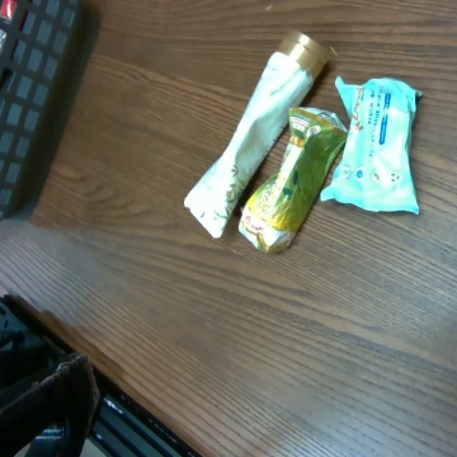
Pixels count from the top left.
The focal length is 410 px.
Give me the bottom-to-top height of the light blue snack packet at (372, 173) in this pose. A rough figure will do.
37 mm
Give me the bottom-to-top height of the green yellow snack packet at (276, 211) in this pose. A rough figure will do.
55 mm
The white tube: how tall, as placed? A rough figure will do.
60 mm
